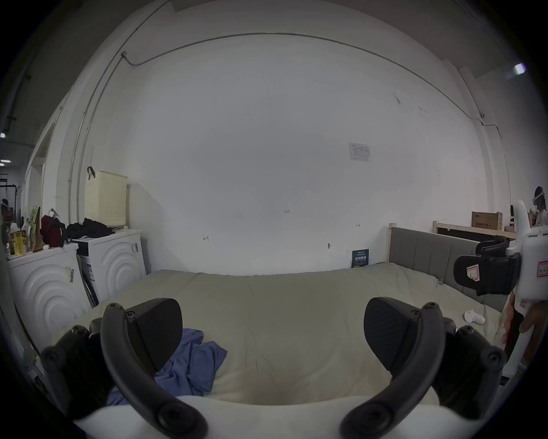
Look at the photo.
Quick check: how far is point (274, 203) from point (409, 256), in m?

1.127 m

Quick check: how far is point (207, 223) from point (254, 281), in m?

0.578 m

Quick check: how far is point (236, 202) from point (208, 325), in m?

0.871 m

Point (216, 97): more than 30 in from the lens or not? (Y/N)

Y

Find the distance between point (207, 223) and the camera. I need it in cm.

120.5 cm

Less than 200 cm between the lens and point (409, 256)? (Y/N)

Y

